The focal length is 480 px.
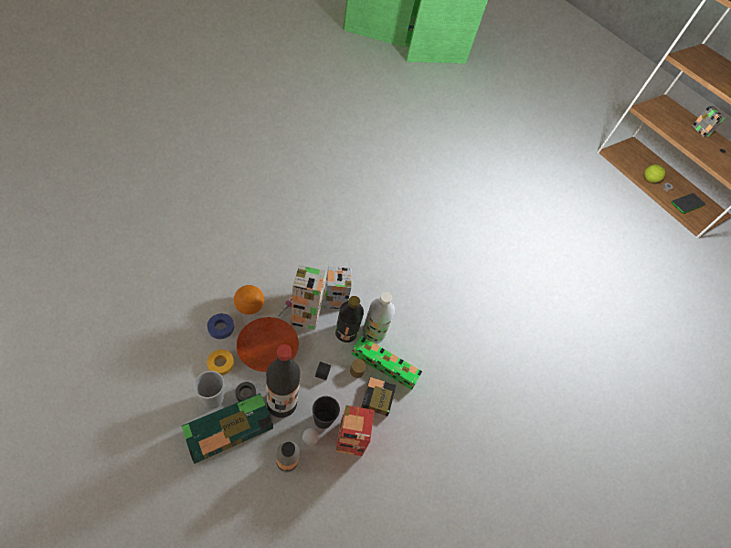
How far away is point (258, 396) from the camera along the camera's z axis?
1.199 meters

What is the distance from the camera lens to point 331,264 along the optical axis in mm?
1516

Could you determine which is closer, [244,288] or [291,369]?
[291,369]

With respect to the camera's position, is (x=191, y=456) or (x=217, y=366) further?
(x=217, y=366)

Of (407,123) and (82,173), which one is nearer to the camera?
(82,173)

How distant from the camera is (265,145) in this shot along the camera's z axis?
5.847 ft

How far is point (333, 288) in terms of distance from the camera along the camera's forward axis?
4.386 feet

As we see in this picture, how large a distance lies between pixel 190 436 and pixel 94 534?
259mm

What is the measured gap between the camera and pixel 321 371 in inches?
50.04

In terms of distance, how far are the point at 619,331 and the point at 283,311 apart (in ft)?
3.467

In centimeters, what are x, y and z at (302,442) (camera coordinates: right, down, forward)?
(-15.4, 41.4, 119.0)

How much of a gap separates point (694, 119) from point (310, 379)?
5.945 ft

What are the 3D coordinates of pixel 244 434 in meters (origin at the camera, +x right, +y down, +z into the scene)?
(-0.286, 0.379, 1.143)

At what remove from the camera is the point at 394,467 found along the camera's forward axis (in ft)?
3.903

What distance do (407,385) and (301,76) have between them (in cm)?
142.6

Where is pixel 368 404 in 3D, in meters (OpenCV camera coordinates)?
(0.008, 0.334, 1.244)

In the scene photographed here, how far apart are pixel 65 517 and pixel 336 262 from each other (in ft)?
3.024

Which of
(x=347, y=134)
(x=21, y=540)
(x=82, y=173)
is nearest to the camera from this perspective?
(x=21, y=540)

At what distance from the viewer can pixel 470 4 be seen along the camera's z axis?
2087 mm

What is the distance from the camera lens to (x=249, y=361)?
127.6 centimetres

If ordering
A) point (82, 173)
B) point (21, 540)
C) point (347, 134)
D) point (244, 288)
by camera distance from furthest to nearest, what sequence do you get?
point (347, 134)
point (82, 173)
point (244, 288)
point (21, 540)

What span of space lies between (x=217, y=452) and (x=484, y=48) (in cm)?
224.2

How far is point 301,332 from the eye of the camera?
1.362 m
